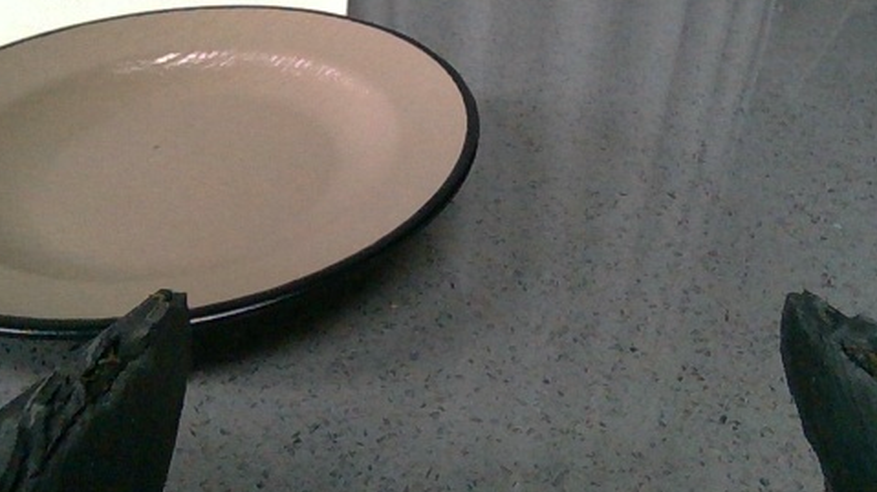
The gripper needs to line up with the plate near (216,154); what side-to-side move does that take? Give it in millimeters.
left 91
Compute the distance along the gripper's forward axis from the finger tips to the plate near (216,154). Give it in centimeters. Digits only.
19.2
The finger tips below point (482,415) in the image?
no
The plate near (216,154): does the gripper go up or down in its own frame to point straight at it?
down
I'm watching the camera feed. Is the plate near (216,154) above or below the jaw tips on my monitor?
above
